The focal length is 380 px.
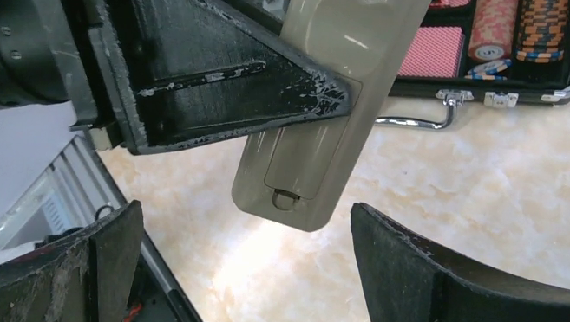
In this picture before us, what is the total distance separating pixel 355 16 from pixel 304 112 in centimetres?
3.9

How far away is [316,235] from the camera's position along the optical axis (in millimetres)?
444

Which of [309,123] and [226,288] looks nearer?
[309,123]

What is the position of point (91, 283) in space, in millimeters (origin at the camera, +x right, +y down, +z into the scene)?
(-52, 33, 97)

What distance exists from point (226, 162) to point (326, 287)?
214 mm

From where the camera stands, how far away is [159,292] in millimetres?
485

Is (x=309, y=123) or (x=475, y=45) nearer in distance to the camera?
(x=309, y=123)

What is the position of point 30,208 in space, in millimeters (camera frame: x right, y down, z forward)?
(-458, 85, 638)

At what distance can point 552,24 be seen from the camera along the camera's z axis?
1.269ft

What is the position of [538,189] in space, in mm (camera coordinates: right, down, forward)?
(245, 28, 380)

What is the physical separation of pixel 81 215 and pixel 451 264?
622 mm

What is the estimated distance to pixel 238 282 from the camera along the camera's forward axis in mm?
459

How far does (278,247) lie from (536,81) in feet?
1.057

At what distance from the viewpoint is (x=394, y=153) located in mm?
442

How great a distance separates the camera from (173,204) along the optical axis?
1.747 ft

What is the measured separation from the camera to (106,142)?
0.133m

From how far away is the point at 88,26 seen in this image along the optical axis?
0.423 ft

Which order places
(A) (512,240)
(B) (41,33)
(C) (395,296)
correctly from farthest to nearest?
(A) (512,240) → (B) (41,33) → (C) (395,296)

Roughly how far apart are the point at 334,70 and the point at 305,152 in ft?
0.116

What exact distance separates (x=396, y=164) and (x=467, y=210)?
0.085 meters

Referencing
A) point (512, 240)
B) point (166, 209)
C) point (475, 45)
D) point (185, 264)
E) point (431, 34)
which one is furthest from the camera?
point (166, 209)

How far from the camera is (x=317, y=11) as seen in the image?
0.137 meters

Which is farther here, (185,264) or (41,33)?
(185,264)
